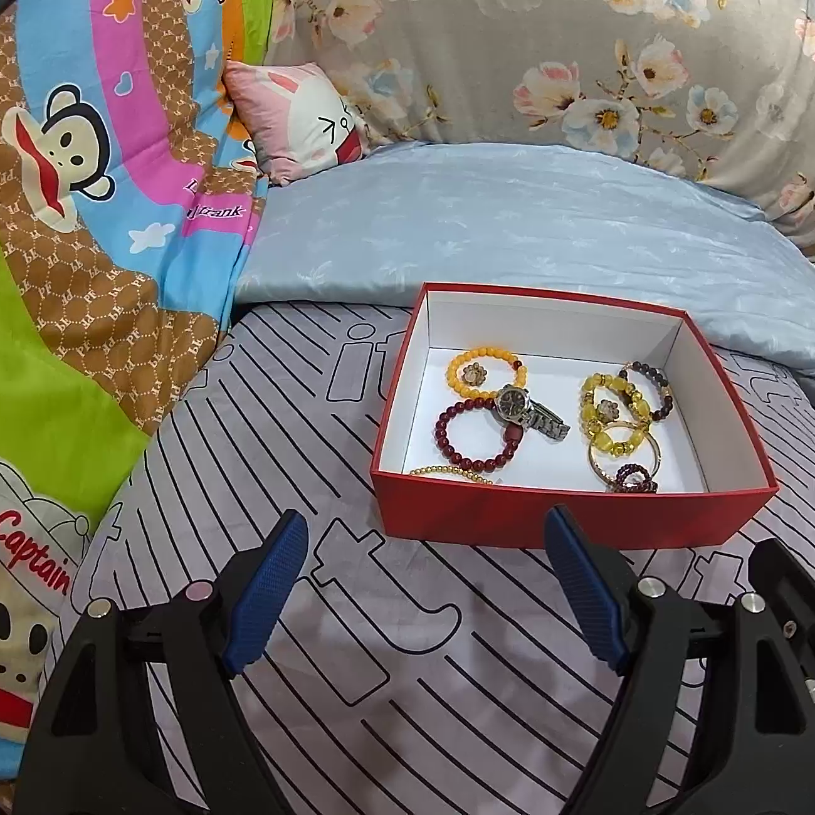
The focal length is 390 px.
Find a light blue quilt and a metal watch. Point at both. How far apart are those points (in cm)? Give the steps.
Light blue quilt: at (517, 220), depth ≈ 47.9 cm
Metal watch: at (526, 408), depth ≈ 25.8 cm
Gap across the image ≈ 26.6 cm
Depth gap = 47.9 - 25.8 = 22.1 cm
Total distance = √(gap across the image² + depth gap²) = √(26.6² + 22.1²) = 34.6 cm
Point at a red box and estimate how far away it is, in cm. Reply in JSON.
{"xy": [506, 516], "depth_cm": 17.8}
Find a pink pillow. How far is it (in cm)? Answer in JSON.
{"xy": [298, 120], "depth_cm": 64.3}
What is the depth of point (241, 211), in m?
0.46
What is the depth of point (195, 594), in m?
0.07
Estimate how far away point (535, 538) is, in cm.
19.4
